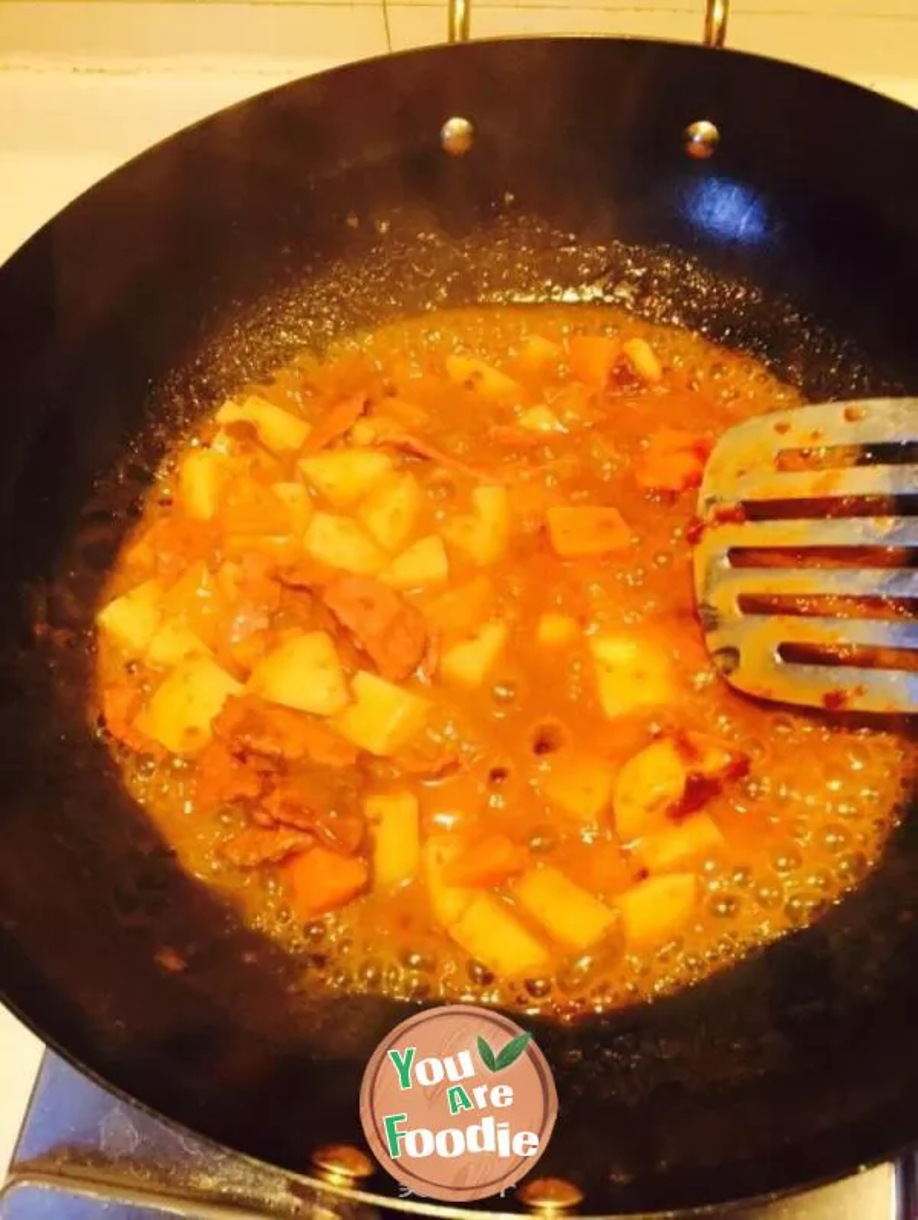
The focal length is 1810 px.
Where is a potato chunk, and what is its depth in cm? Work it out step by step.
Position in the image: (187, 705)
Endpoints: (156, 740), (219, 667)
Apparent size = √((219 - 156)² + (740 - 667)²) = 96 px
Physical size ≈ 2.8 cm
Depth = focal length × physical size / apparent size = 1810 × 2.8 / 96 = 52.8 cm
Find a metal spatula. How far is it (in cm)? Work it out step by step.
Position in the image: (814, 557)
Endpoints: (814, 407), (814, 704)
Apparent size = 704 - 407 = 297 px
Physical size ≈ 8.5 cm
Depth = focal length × physical size / apparent size = 1810 × 8.5 / 297 = 51.8 cm
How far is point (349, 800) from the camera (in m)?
0.508
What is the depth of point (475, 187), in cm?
60.3
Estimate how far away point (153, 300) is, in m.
0.567
